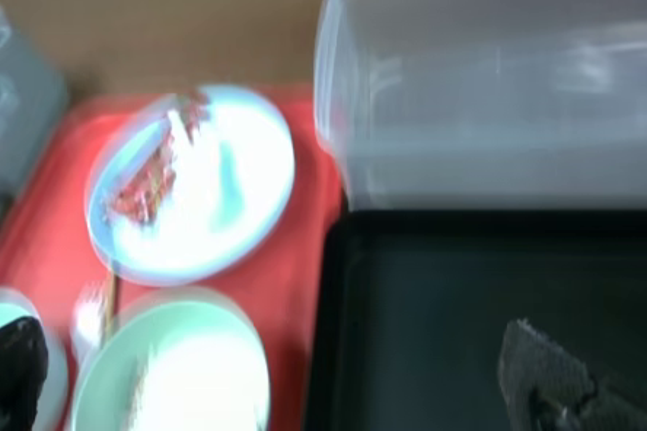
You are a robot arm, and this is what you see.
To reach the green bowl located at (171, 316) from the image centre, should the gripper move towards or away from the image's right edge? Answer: Away from.
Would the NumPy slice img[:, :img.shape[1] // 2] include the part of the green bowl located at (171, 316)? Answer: Yes.
